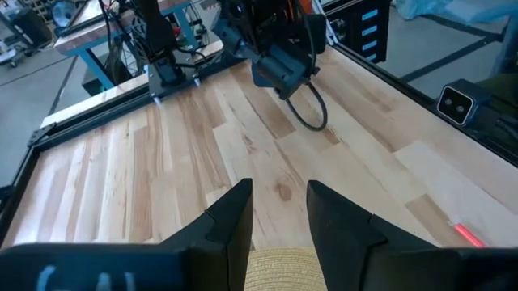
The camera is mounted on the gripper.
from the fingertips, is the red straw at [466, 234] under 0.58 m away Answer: Yes.
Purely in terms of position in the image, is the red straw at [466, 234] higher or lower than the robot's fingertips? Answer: Lower.
